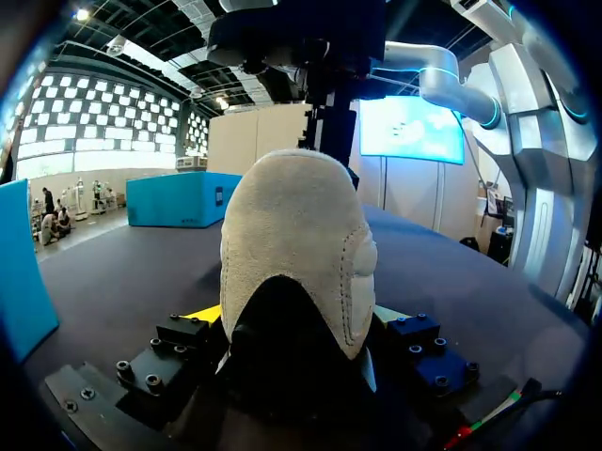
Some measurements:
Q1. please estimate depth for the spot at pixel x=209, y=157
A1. 99.9 in

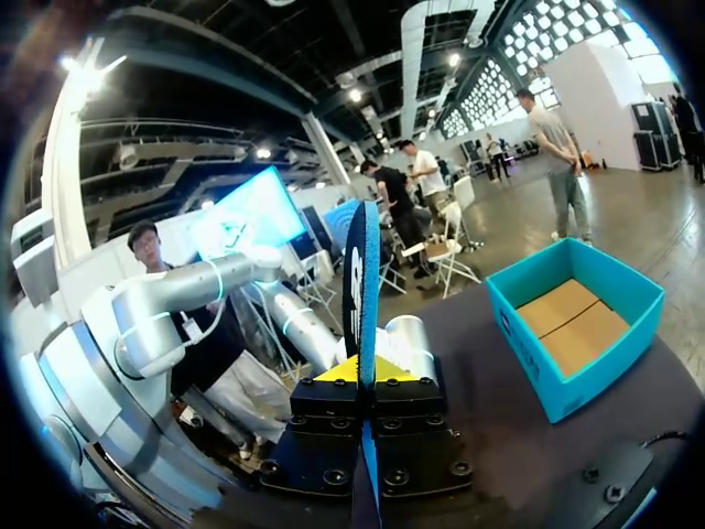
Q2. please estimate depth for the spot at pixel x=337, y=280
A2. 183.6 in

